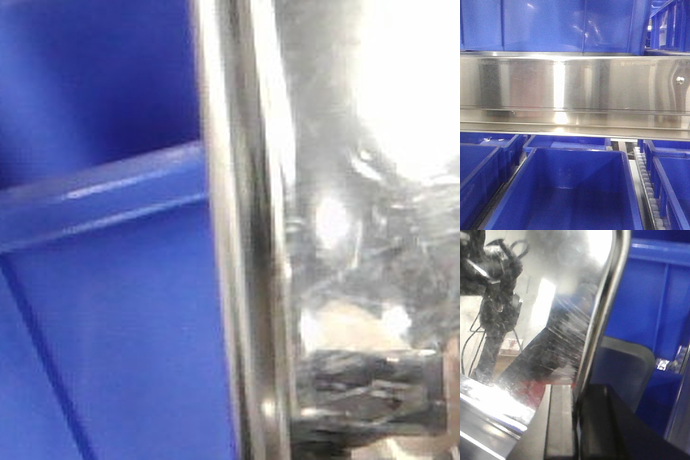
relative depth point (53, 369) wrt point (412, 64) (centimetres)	20
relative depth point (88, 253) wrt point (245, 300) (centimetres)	20
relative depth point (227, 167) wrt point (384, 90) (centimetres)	-2
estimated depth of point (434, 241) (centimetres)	14
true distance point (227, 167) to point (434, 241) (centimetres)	4
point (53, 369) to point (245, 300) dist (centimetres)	24
